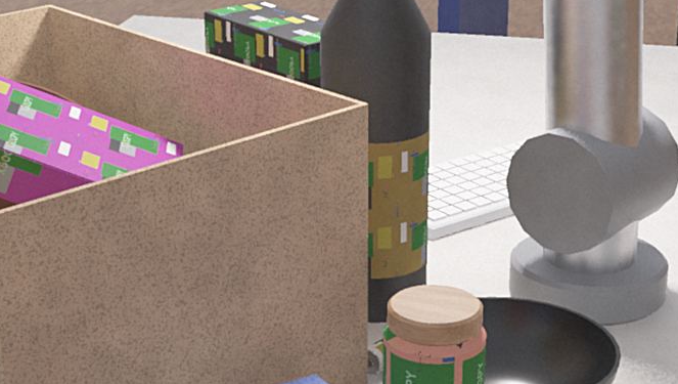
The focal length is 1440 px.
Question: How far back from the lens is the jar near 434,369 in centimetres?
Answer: About 84.0 cm from the camera.

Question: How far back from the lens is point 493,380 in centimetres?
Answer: About 107.1 cm from the camera.

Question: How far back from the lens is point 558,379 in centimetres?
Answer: About 105.6 cm from the camera.

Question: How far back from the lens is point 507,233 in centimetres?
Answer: About 134.8 cm from the camera.

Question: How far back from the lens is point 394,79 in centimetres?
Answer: About 110.0 cm from the camera.

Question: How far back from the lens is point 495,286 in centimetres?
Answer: About 124.0 cm from the camera.

